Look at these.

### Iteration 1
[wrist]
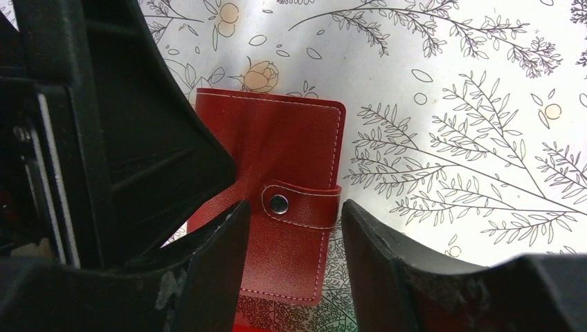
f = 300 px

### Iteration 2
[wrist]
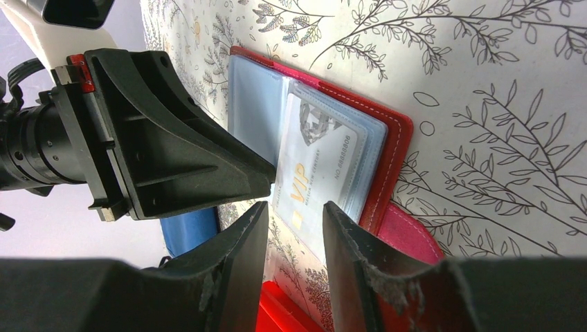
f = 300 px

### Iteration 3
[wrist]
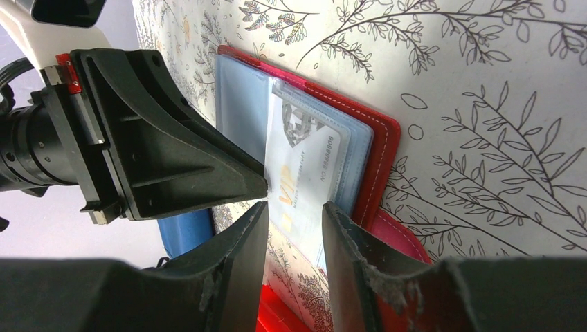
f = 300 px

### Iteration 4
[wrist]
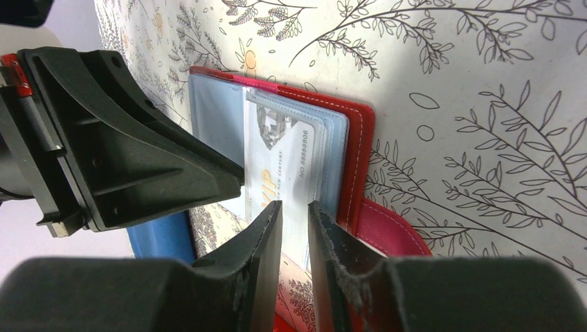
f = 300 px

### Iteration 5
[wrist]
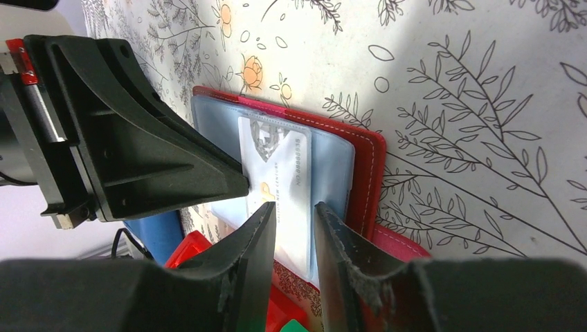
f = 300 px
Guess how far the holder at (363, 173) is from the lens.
0.129 m
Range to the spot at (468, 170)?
0.098 m
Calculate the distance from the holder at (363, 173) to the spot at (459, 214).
0.040 m
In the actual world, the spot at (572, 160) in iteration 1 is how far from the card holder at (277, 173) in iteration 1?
0.145 m
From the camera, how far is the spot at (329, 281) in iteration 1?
0.169 m
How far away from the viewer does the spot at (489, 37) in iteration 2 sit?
0.093 m
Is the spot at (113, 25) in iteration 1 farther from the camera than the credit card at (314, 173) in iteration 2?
No
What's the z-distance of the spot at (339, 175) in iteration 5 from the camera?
0.134 m
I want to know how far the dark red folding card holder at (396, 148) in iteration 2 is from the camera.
0.129 m
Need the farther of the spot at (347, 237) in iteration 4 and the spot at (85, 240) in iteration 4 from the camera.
The spot at (85, 240) in iteration 4
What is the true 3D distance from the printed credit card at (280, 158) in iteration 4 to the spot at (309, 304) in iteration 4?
0.100 m
